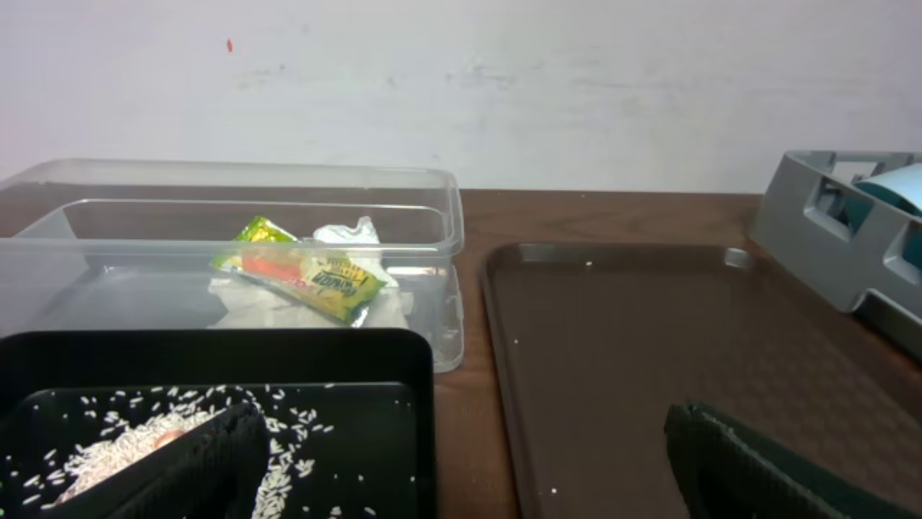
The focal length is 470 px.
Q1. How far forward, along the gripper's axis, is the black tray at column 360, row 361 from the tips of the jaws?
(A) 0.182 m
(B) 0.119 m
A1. A

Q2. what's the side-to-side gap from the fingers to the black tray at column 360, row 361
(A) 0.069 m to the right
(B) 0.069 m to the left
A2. B

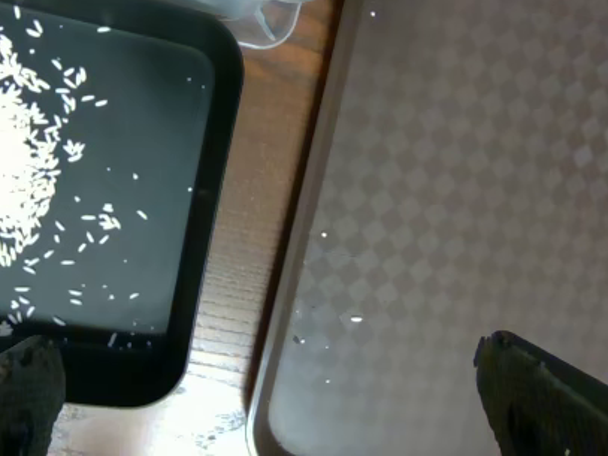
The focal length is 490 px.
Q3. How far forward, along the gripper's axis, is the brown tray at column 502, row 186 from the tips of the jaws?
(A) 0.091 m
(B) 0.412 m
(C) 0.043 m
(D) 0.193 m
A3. D

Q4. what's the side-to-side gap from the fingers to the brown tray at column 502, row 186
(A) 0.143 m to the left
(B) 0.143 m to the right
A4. B

